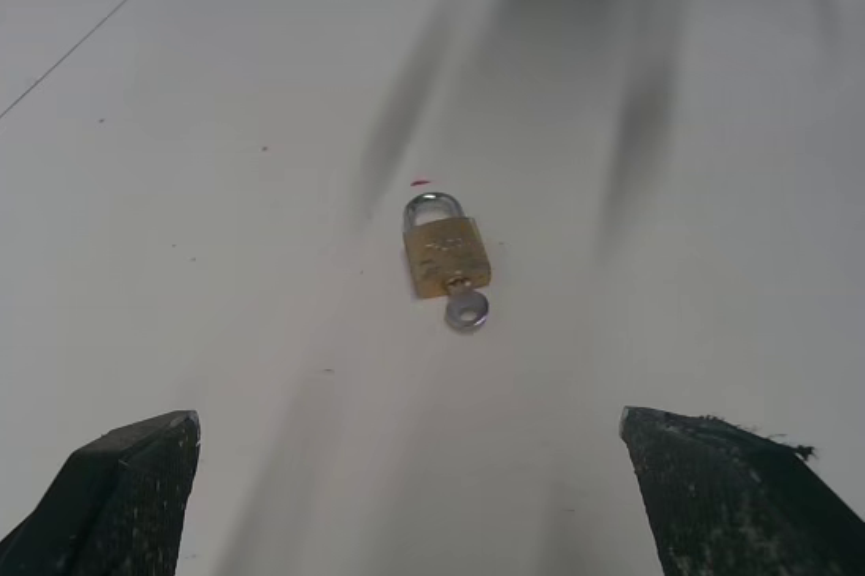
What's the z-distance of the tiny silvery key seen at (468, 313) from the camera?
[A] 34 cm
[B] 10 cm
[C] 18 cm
C
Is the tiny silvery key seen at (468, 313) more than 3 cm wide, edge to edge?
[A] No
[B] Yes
A
